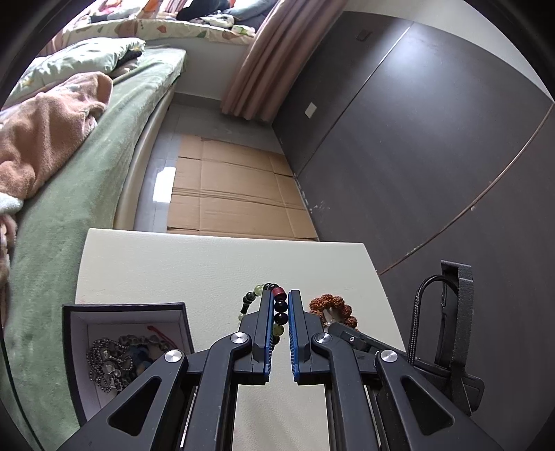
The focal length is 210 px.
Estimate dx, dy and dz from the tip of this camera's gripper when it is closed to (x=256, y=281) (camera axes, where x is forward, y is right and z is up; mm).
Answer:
(120, -27, -12)

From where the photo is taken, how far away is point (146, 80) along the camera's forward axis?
42.3 cm

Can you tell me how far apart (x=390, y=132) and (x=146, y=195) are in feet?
3.308

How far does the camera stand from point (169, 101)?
36.77 inches

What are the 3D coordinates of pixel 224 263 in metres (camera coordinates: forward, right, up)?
(0.243, -0.063, -0.026)

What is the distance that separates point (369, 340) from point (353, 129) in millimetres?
953

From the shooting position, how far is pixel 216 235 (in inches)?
31.33

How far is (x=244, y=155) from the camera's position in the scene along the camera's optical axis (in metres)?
1.172

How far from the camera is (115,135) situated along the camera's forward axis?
0.899ft

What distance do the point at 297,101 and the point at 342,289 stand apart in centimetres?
141.1

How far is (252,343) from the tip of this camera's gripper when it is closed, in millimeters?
54

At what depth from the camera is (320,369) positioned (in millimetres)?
66

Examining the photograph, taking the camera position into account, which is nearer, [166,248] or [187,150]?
[166,248]

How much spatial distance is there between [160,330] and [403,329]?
2.398 feet

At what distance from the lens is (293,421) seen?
167 millimetres

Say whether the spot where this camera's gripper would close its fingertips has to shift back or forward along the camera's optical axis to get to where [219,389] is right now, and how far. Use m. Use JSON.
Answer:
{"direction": "back", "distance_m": 0.080}

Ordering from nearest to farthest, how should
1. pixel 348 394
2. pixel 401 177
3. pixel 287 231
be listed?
pixel 348 394 → pixel 401 177 → pixel 287 231

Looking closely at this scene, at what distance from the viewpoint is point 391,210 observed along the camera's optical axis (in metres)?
0.692

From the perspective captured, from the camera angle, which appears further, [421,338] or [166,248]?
[421,338]

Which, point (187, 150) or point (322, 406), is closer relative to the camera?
point (322, 406)

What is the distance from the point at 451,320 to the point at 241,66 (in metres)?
1.512

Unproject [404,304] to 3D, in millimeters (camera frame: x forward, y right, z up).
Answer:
(618, 429, -214)

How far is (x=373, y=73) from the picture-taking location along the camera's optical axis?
27.56 inches

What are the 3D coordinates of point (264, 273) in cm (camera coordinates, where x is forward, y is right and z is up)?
(26.1, -1.8, -4.0)

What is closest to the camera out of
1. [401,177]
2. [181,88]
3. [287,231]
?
[401,177]

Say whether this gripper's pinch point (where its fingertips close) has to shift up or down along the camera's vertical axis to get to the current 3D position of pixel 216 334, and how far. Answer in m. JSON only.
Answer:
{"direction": "down", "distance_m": 0.059}

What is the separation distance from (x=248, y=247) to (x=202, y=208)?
0.643 m
